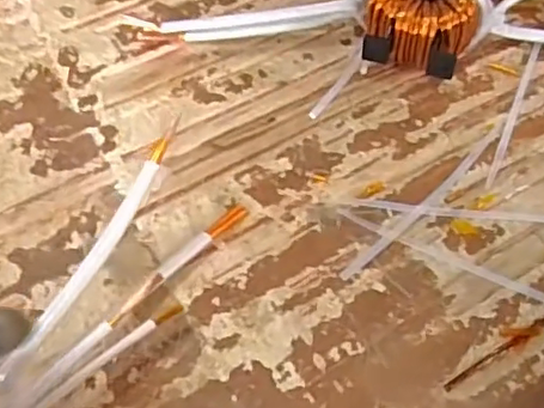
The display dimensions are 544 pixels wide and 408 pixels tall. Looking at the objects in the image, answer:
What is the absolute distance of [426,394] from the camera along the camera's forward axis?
34.2cm

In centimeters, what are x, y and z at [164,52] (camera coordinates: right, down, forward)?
(-7.7, -11.1, 50.7)

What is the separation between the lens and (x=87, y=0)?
0.55 metres

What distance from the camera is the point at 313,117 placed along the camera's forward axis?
456 mm

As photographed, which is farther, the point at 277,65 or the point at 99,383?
the point at 277,65

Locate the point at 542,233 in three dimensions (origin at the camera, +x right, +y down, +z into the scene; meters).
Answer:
(0.162, 0.018, 0.387)

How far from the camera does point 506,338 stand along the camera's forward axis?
0.35 m

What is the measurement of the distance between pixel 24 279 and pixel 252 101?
0.592 ft

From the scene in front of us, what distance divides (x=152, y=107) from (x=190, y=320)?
165mm

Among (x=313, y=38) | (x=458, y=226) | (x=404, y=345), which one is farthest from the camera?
(x=313, y=38)

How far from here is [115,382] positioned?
368 mm

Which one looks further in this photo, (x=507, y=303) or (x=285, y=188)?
(x=285, y=188)

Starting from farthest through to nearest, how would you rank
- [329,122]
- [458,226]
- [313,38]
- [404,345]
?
[313,38]
[329,122]
[458,226]
[404,345]

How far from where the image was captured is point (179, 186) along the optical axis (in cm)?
43.7

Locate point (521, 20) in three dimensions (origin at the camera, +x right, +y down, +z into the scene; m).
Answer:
(0.190, -0.140, 0.487)

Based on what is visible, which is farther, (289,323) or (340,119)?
(340,119)

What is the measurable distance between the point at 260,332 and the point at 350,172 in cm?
11.8

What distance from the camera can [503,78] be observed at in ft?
1.50

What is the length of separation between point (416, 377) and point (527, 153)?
0.17 m

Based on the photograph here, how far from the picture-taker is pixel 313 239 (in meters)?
0.40

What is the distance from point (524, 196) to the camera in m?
0.40

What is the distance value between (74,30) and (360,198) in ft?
0.86

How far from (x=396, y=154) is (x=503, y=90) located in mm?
96
